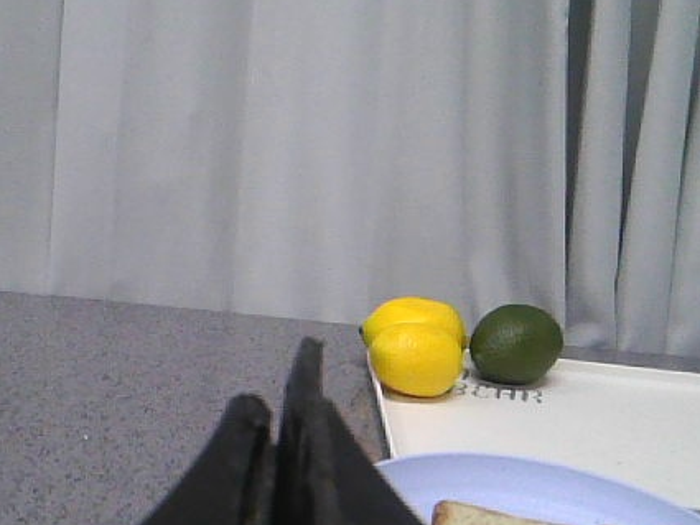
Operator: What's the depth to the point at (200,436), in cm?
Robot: 52.3
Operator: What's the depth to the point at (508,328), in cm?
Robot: 67.8
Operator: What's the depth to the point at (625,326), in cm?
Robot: 85.1
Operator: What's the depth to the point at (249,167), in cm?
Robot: 79.2
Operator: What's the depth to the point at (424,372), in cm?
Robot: 61.3
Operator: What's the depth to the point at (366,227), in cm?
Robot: 80.8
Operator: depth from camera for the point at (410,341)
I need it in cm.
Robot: 61.9
